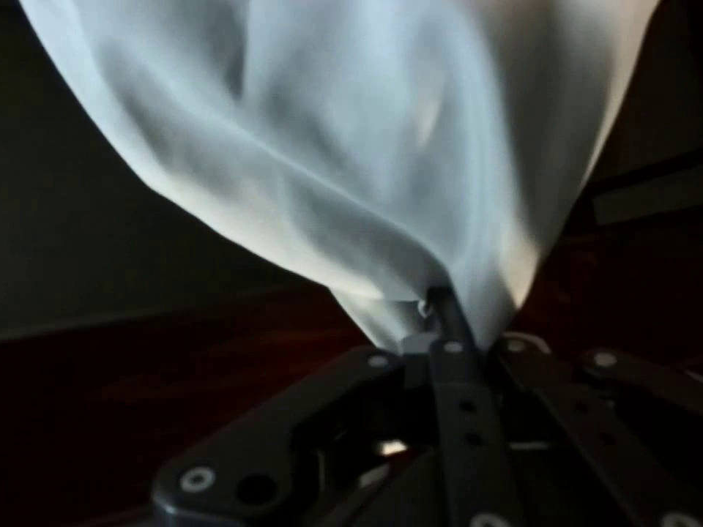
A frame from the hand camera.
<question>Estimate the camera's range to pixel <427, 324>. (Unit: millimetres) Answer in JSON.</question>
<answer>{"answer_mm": 155}</answer>
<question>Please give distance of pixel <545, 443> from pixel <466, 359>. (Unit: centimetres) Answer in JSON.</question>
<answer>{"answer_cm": 3}</answer>
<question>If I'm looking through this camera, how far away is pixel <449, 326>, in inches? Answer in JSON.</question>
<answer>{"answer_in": 5}</answer>
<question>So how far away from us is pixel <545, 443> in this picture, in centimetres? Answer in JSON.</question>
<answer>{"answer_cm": 10}</answer>
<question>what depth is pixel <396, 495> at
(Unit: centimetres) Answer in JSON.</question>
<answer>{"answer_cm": 8}</answer>
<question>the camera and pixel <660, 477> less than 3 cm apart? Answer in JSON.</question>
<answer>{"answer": false}</answer>
